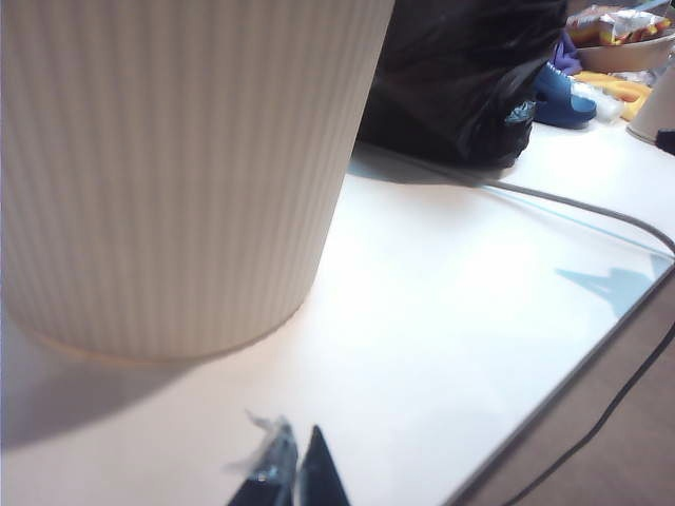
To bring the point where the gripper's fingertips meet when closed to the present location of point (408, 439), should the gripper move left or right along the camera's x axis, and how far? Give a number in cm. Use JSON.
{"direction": "right", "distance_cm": 4.1}

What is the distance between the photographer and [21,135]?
163 mm

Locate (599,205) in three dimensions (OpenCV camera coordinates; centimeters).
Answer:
(27.2, -5.3, 51.8)

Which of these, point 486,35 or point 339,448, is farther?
point 486,35

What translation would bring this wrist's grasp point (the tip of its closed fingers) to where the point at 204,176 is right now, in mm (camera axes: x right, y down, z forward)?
(-45, -67, 87)

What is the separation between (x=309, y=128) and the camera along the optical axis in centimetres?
19.8

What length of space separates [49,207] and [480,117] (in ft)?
1.35

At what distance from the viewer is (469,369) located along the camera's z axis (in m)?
0.29

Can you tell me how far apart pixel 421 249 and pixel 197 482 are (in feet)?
0.79

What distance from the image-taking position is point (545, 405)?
29.3 cm

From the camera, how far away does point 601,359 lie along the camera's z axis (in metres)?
0.34

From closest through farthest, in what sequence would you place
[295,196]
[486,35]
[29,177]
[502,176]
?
[29,177], [295,196], [486,35], [502,176]

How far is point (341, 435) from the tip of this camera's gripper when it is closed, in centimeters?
15.1

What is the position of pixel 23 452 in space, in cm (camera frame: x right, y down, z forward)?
(-13.6, 8.4, 20.2)

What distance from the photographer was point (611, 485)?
114.5 centimetres

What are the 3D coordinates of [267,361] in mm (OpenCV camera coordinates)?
(-44, 59, 266)

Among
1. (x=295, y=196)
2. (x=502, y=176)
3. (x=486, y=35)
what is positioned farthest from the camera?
(x=502, y=176)

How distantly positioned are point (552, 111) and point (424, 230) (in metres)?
0.43

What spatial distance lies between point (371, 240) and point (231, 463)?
0.686 ft

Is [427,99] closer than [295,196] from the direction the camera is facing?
No

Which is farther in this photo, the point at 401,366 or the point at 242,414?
the point at 401,366

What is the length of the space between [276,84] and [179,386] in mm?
157

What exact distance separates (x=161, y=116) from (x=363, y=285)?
20.1 cm

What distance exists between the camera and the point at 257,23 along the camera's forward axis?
0.15 m

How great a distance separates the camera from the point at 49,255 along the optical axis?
20.2 centimetres

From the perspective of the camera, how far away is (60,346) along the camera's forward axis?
0.810ft

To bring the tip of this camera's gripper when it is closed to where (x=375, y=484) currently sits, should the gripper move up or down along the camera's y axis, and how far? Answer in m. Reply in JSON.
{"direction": "down", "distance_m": 0.068}
